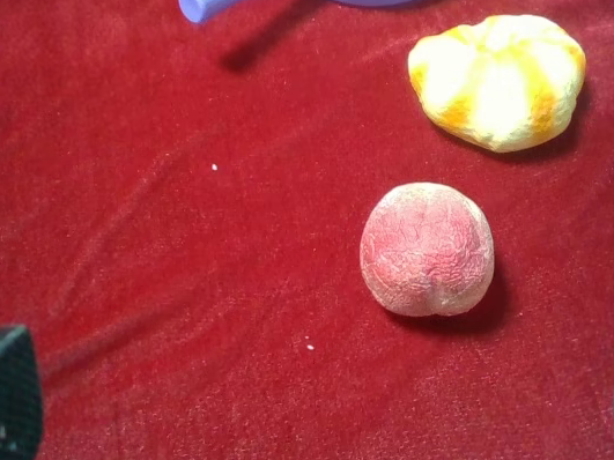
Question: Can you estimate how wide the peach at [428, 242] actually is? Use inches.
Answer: 2.6 in.

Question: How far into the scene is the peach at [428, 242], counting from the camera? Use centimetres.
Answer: 33.1 cm.

